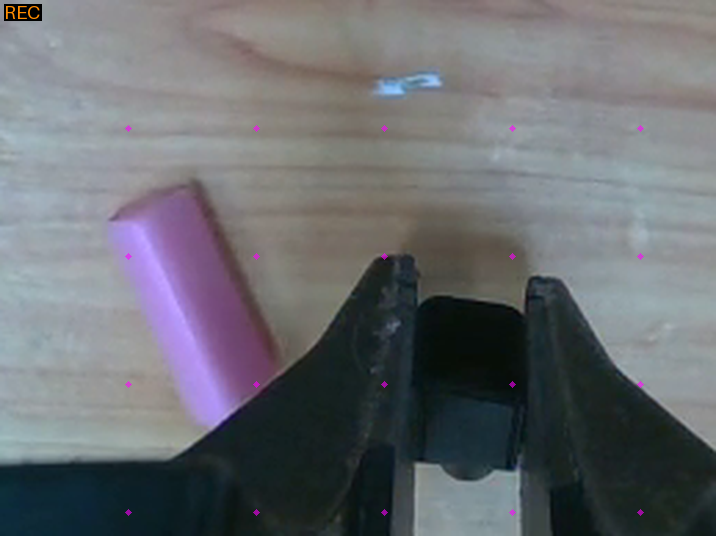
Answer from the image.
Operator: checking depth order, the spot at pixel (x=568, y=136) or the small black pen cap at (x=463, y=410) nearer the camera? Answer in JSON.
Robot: {"estimate": "small black pen cap at (x=463, y=410)"}
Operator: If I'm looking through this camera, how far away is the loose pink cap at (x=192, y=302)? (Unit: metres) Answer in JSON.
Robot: {"estimate_m": 0.144}
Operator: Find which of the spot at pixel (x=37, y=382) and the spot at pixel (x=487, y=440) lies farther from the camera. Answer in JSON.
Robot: {"estimate": "spot at pixel (x=37, y=382)"}
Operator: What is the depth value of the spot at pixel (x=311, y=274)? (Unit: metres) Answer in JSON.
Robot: {"estimate_m": 0.154}
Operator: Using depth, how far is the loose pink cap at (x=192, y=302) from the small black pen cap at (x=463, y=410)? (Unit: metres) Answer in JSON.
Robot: {"estimate_m": 0.039}
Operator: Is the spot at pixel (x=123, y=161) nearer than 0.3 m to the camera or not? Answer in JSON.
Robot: {"estimate": true}
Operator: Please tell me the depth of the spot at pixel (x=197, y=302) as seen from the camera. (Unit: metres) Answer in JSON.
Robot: {"estimate_m": 0.144}
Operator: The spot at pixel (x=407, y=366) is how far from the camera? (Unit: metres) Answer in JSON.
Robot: {"estimate_m": 0.112}
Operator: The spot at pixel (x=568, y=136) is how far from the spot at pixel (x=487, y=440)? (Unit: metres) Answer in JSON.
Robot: {"estimate_m": 0.047}
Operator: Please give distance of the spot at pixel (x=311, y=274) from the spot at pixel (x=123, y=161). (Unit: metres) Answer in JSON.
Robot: {"estimate_m": 0.030}
